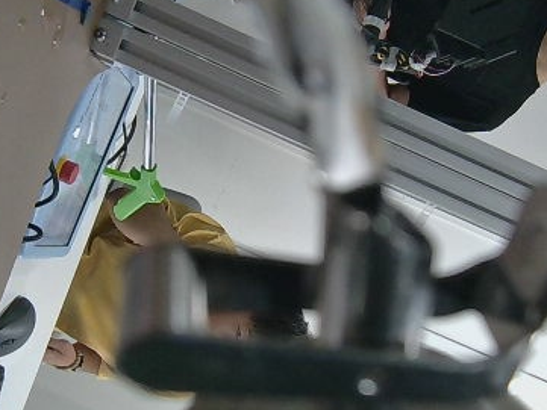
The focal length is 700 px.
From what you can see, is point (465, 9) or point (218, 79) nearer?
point (218, 79)

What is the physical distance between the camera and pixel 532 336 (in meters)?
0.162

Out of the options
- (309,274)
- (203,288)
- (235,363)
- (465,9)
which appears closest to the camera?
(235,363)

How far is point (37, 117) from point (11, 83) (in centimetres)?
7.0

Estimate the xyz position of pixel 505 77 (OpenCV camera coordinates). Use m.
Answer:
(0.512, -0.280, 1.574)

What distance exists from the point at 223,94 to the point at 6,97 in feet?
0.551

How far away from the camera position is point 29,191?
0.592 m

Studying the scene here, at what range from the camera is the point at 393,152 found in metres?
0.564

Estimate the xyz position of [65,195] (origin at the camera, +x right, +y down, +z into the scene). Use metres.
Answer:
(-0.282, -0.012, 0.952)

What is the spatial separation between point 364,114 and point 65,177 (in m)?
0.765

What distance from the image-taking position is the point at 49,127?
0.573 metres

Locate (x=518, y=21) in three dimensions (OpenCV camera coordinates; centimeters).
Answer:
(40.2, -30.0, 117.4)

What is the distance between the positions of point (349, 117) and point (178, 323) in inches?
2.47

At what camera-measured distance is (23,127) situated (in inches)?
20.48

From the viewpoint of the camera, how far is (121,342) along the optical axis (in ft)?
0.401

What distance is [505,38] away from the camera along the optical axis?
1.182 meters

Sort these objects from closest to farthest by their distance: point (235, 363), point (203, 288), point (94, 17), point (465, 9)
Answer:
point (235, 363), point (203, 288), point (94, 17), point (465, 9)

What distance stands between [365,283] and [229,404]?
2.26 inches

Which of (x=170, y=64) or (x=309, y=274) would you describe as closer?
(x=309, y=274)

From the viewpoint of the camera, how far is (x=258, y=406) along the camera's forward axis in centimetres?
18.0

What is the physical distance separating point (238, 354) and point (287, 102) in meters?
0.450

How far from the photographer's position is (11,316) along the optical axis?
100.4 centimetres

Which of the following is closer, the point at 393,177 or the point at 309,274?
the point at 309,274
